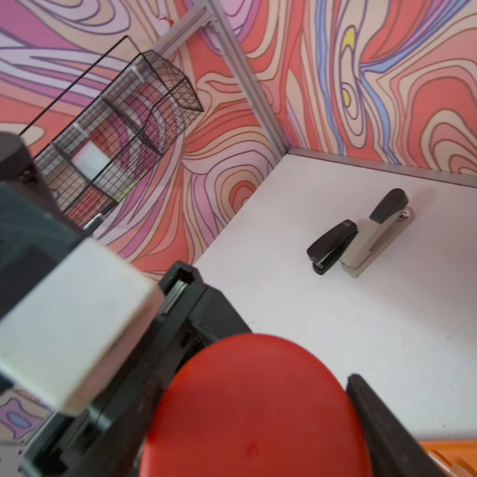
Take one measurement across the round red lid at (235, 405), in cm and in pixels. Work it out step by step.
Real size: about 5.7 cm
Opposite edges: (158, 405), (352, 405)
Size in the image = 352 - 158 = 194 px
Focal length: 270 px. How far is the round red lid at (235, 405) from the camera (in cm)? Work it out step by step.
Distance from the camera = focal length * real size / size in the image = 270 * 5.7 / 194 = 7.9 cm
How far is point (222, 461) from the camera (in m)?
0.070
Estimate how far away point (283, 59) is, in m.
0.595
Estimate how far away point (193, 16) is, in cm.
57.6
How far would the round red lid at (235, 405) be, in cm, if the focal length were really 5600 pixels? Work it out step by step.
Distance from the camera = focal length * real size / size in the image = 5600 * 5.7 / 194 = 164.5 cm
